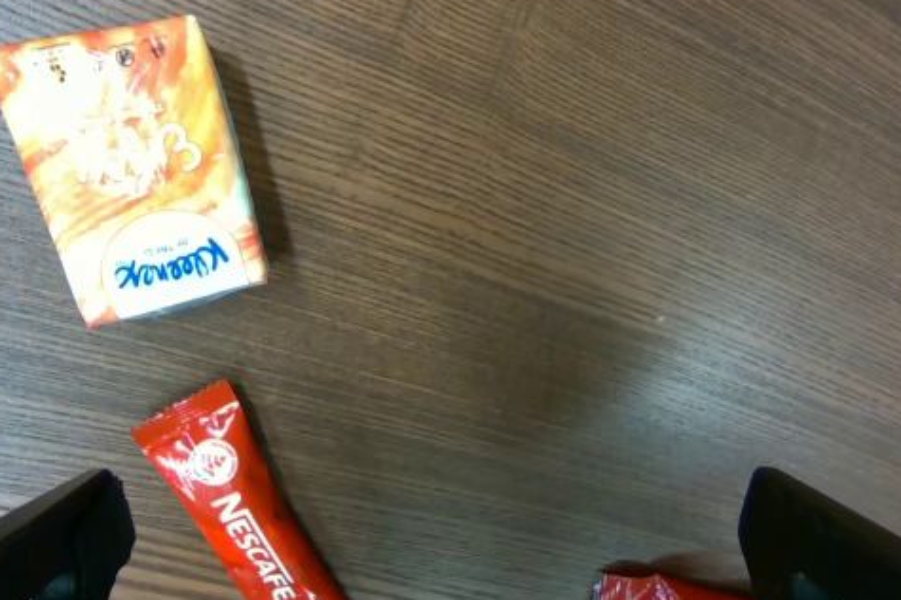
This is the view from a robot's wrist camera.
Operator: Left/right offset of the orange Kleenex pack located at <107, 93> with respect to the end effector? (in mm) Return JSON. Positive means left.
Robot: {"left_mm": 83}
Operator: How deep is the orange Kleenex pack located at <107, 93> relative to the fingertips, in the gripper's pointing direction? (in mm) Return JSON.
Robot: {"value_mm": 91}
